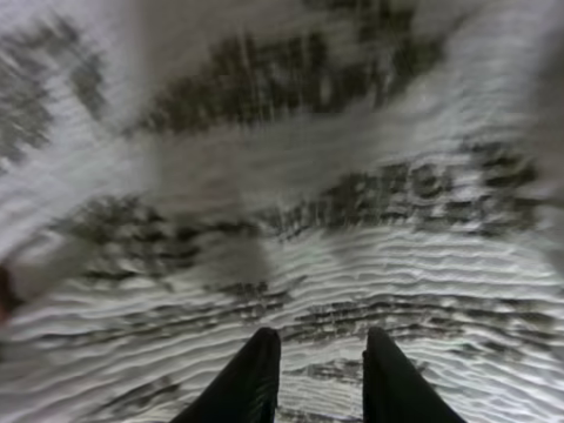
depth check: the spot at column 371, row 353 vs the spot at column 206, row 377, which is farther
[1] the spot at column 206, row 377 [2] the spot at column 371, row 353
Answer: [1] the spot at column 206, row 377
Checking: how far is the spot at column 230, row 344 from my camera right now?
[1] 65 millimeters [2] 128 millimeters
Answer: [2] 128 millimeters
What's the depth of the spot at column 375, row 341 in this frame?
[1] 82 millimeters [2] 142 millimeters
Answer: [1] 82 millimeters
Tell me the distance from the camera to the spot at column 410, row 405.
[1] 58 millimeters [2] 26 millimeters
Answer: [1] 58 millimeters
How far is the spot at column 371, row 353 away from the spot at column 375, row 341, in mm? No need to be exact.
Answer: 3 millimeters
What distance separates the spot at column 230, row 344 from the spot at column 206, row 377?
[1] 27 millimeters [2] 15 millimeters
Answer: [2] 15 millimeters
